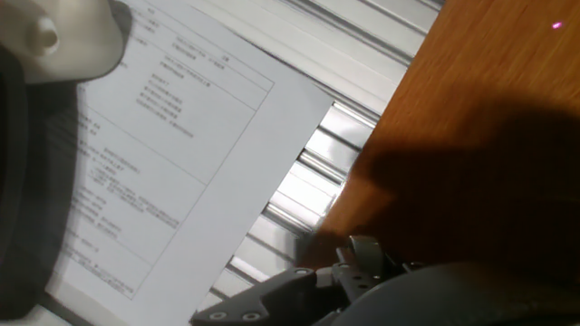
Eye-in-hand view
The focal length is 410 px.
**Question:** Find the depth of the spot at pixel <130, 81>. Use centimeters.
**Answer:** 29.0

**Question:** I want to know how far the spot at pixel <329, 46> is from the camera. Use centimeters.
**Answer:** 28.1

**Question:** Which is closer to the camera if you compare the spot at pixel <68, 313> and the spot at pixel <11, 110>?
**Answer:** spot at pixel <11, 110>

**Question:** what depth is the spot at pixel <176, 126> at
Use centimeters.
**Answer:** 28.7

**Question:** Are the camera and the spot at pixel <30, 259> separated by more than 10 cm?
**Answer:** yep

